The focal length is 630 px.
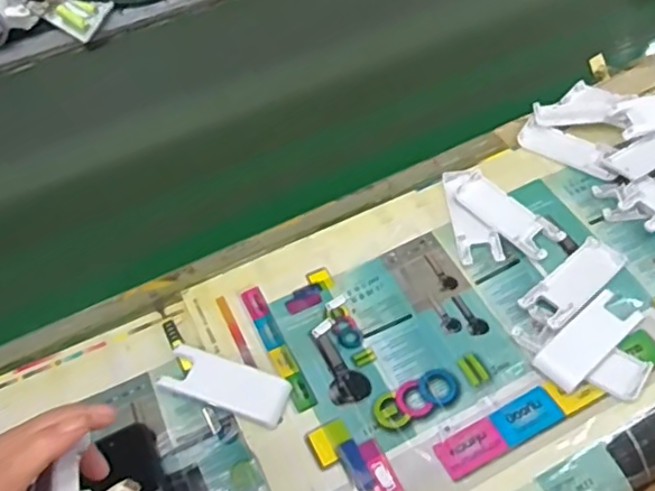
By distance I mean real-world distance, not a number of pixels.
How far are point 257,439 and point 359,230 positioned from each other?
0.721 ft

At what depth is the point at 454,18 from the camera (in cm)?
81.7

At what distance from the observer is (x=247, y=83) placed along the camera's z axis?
2.511 ft

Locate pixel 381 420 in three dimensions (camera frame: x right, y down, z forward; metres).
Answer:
(0.043, 0.139, 0.494)

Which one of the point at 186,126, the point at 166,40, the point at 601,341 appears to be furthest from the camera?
the point at 166,40

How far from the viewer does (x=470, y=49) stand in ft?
2.549

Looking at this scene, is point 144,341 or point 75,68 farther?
point 75,68

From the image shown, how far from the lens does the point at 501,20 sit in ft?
2.645

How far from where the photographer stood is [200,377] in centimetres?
51.2

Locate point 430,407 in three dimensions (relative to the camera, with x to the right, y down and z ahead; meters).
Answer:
(0.082, 0.130, 0.498)

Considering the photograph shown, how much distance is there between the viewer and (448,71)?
2.481ft

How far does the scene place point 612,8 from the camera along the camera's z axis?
81.7 centimetres

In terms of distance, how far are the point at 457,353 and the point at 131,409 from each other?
0.896 feet

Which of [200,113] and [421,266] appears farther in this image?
[200,113]

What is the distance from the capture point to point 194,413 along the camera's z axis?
1.677ft

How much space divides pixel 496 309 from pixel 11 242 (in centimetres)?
48.1

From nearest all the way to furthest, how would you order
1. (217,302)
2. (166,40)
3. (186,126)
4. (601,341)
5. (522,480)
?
(522,480) < (601,341) < (217,302) < (186,126) < (166,40)

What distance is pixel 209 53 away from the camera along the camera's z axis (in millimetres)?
804

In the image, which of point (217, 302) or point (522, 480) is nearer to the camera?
point (522, 480)

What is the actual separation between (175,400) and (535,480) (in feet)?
0.945

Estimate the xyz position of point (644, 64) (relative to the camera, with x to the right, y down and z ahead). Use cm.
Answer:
(37.4, -21.4, 73.0)

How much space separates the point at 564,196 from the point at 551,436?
24.9 cm

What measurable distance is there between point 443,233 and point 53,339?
36.7 cm
